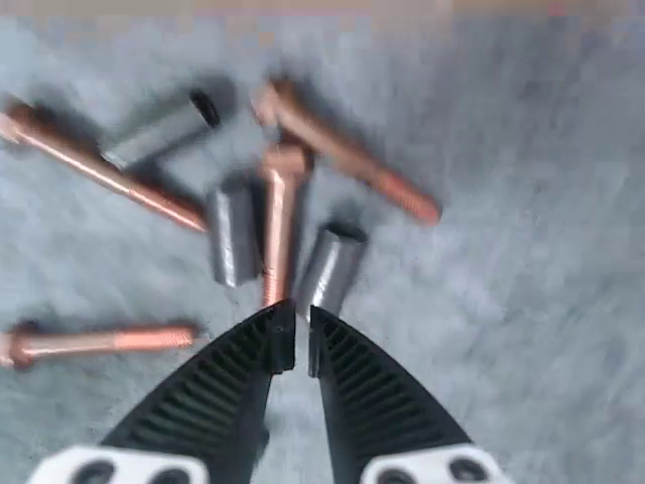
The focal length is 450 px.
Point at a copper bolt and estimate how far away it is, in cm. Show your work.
Location: (276, 106)
Edge pixels: (261, 94), (433, 200)
Size in pixels = √((433 − 261)² + (200 − 94)²) = 202 px
True size ≈ 6.9 cm
Distance = focal length × true size / size in pixels = 450 × 6.9 / 202 = 15.4 cm
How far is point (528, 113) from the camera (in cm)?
15.3
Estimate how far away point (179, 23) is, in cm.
14.7
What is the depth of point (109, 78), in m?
0.153
